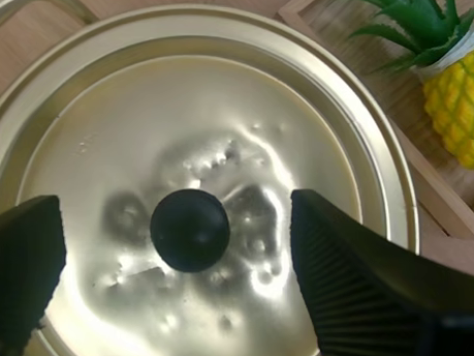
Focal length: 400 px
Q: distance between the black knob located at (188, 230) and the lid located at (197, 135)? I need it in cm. 4.3 cm
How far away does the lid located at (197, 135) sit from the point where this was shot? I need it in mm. 152 mm
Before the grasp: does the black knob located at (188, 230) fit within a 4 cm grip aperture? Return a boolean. True
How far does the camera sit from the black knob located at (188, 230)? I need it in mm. 119 mm
